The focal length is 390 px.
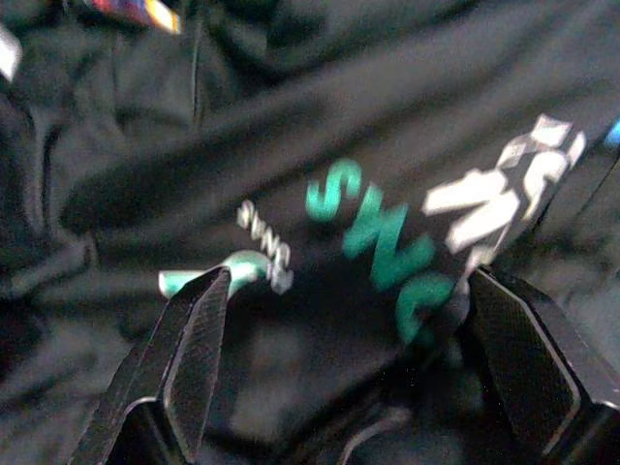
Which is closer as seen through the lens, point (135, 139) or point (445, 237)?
point (445, 237)

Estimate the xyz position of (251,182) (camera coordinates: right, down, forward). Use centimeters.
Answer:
(-2.0, -1.4, 12.5)

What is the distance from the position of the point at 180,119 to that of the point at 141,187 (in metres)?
0.03

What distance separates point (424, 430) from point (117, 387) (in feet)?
0.25

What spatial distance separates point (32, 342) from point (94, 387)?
0.095ft

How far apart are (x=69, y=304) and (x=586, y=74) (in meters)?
0.18

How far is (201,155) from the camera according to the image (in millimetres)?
133

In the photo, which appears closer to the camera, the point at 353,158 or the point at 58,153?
the point at 353,158

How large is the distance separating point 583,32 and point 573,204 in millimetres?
45

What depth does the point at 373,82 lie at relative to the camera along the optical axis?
10.7 cm

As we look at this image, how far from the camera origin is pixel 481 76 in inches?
4.08

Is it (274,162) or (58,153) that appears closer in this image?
(274,162)

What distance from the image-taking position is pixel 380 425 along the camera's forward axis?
0.11 metres

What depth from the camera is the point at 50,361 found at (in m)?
0.14

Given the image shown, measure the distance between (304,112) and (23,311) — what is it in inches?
4.99

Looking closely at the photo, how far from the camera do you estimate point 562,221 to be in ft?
0.34

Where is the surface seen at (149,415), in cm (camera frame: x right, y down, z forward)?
(-2.8, 3.2, 6.5)

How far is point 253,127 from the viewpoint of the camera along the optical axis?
125 millimetres

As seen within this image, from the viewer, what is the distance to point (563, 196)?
4.12 inches

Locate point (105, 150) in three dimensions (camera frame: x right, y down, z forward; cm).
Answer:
(-8.4, -3.1, 15.5)

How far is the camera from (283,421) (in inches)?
4.49
